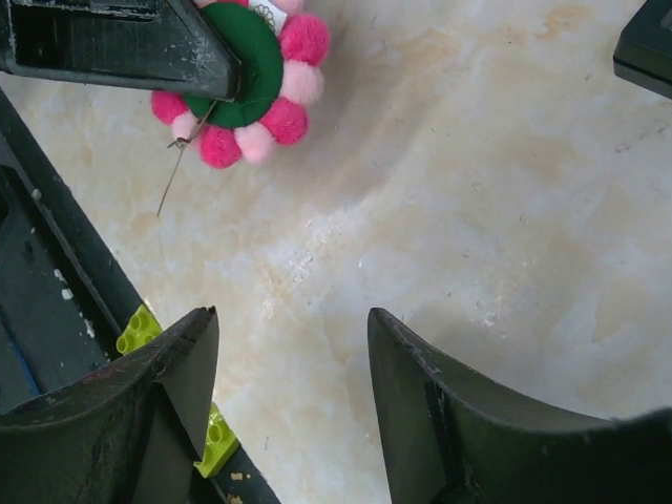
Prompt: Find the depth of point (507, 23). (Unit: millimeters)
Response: 170 mm

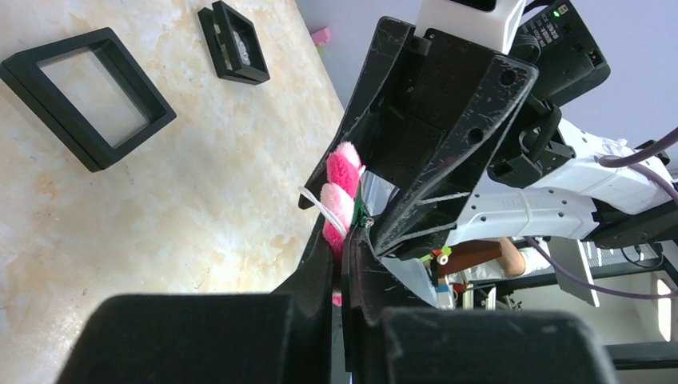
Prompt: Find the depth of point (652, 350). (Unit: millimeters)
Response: 3308 mm

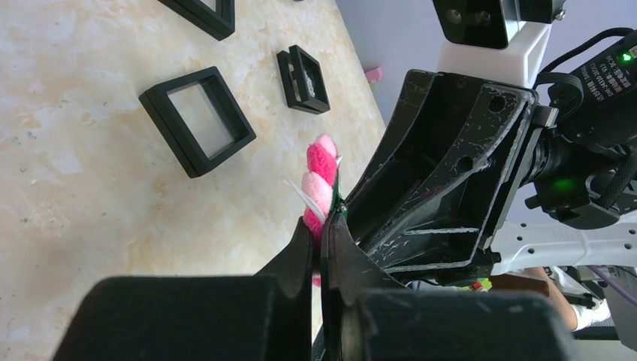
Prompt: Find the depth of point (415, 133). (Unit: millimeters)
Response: 195 mm

